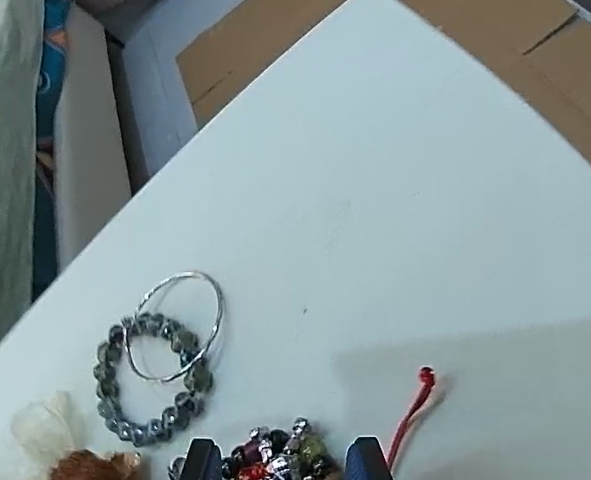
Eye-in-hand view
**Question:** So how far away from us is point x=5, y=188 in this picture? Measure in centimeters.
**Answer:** 61.8cm

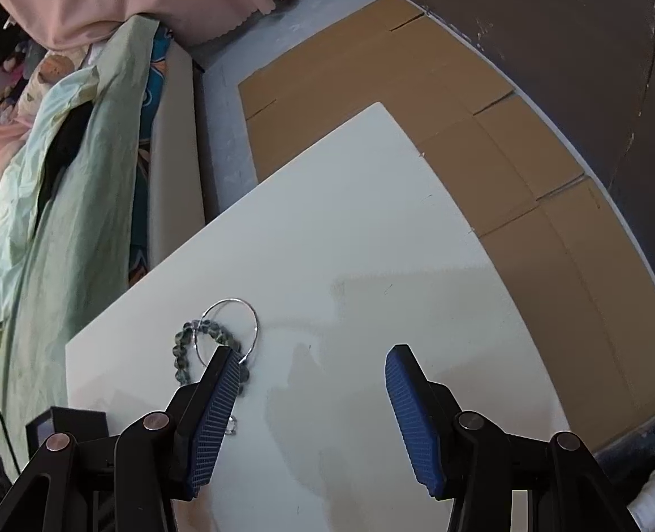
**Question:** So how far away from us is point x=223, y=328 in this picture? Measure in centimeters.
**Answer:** 22.0cm

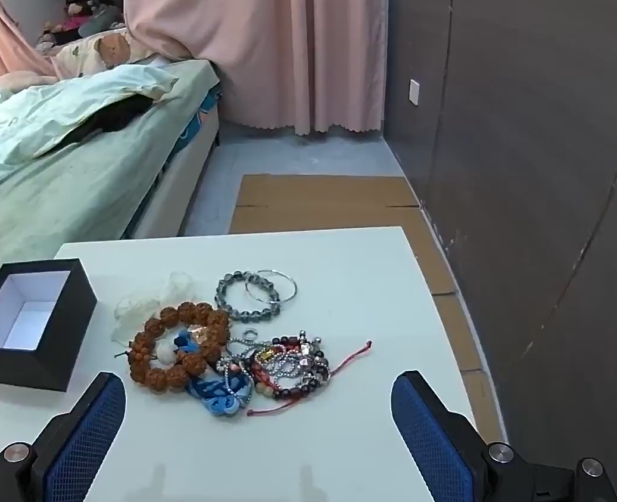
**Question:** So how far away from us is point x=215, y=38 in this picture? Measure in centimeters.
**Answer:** 139.5cm

